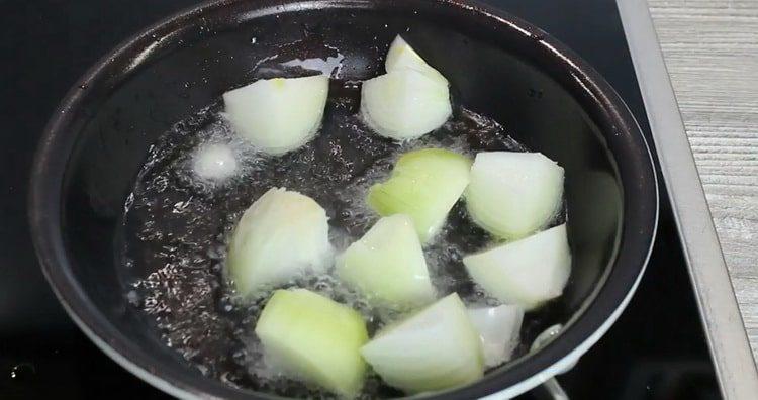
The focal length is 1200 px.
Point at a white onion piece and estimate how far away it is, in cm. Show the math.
Position in the image: (429, 350)
Edges: (370, 364), (478, 337)
Size in the image = √((478 - 370)² + (364 - 337)²) = 111 px
Actual size ≈ 4.6 cm
Depth = focal length × actual size / size in the image = 1200 × 4.6 / 111 = 49.7 cm
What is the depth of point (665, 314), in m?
0.567
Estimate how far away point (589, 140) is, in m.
0.567
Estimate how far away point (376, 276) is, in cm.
53.1
